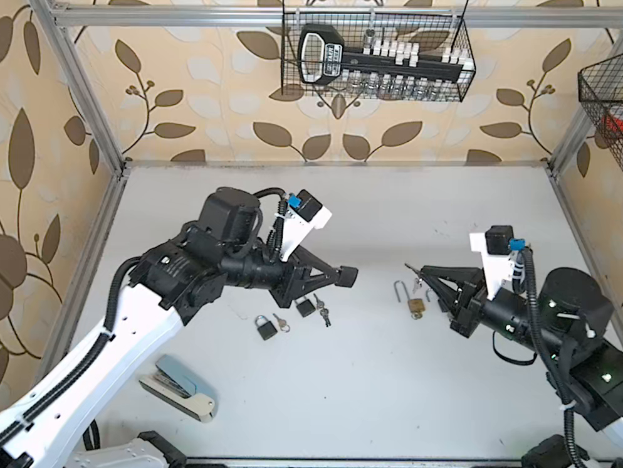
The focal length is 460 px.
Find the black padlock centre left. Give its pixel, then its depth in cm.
(267, 329), 93.5 cm
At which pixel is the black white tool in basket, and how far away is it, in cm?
(321, 54), 85.8 cm
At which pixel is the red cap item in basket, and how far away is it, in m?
(619, 118), 0.893 m
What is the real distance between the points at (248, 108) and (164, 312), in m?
0.755
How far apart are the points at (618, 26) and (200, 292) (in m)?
0.998
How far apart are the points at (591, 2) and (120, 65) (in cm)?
100.6
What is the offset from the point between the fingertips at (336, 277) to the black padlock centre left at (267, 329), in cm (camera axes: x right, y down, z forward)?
-12.4, 14.3, 26.4
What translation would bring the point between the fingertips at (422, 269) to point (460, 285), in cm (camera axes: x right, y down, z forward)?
3.9, 1.5, -5.4
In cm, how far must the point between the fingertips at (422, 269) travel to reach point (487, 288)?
10.5
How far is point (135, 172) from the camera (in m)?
1.246
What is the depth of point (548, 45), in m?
0.997
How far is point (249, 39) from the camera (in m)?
0.993
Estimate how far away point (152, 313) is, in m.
0.467
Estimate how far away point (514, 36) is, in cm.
98.4
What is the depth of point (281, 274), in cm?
60.2
